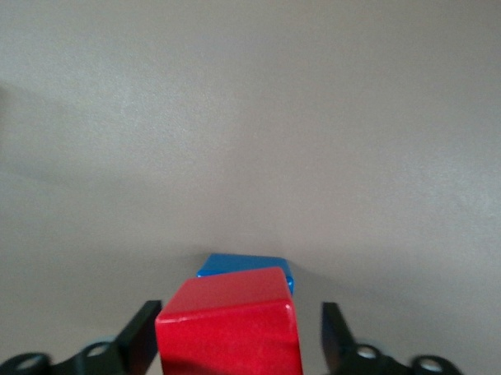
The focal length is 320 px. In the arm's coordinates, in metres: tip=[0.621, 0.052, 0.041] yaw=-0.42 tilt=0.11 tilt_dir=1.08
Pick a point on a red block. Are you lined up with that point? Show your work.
Red block: pixel (226, 329)
Spot straight below the gripper: (244, 314)
Gap right in the image ≈ -0.004 m
Gap up in the image ≈ 0.014 m (as if seen from straight overhead; perspective puts the point's pixel below the landing spot)
Image right, in the arm's axes = (cos(yaw), sin(yaw)) = (cos(-0.42), sin(-0.42)) = (0.913, -0.408)
Image up, in the arm's axes = (-sin(yaw), cos(yaw)) = (0.408, 0.913)
Move = gap right × image right + gap up × image up = -0.004 × (0.913, -0.408) + 0.014 × (0.408, 0.913) = (0.002, 0.014) m
New position = tip + move = (0.621, 0.052) + (0.002, 0.014) = (0.623, 0.066) m
Length of the move = √(0.002² + 0.014²) = 0.014 m
Lined up (within 0.02 m)? 0.014 < 0.02, so yes
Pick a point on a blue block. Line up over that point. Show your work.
Blue block: pixel (220, 263)
Spot straight below the gripper: (244, 314)
Gap right in the image ≈ -0.015 m
Gap up in the image ≈ 0.022 m
Image right, in the arm's axes = (cos(yaw), sin(yaw)) = (cos(-0.42), sin(-0.42)) = (0.913, -0.408)
Image up, in the arm's axes = (-sin(yaw), cos(yaw)) = (0.408, 0.913)
Move = gap right × image right + gap up × image up = -0.015 × (0.913, -0.408) + 0.022 × (0.408, 0.913) = (-0.005, 0.026) m
New position = tip + move = (0.621, 0.052) + (-0.005, 0.026) = (0.616, 0.078) m
Length of the move = √((-0.005)² + 0.026²) = 0.026 m
Lined up before moving (within 0.02 m)? 0.026 ≥ 0.02, so no
